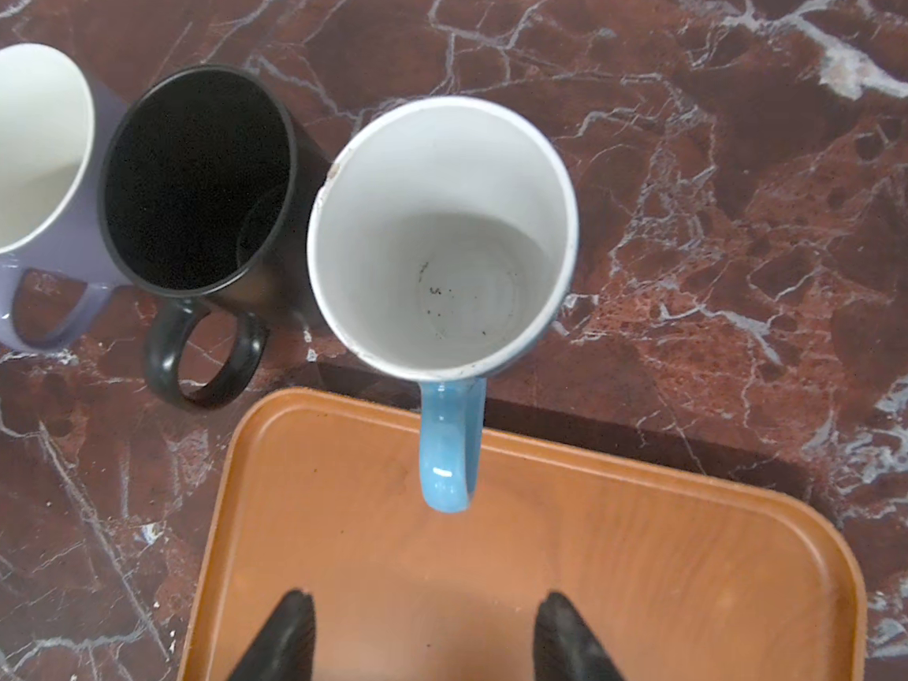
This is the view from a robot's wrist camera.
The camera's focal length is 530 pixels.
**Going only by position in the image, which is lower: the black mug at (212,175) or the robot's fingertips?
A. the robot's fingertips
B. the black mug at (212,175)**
A

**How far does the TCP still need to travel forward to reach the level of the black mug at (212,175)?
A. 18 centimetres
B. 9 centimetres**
A

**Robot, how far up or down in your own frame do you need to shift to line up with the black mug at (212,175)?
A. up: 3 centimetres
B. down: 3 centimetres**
A

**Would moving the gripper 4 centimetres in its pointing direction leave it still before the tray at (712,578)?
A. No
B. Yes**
B

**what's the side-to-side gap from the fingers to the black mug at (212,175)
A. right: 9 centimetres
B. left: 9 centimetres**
B

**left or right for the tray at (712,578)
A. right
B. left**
A

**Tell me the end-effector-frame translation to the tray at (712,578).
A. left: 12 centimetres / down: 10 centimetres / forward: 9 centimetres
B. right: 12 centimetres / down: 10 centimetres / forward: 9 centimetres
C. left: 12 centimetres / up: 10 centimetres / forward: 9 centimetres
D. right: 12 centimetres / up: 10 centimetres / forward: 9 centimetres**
B

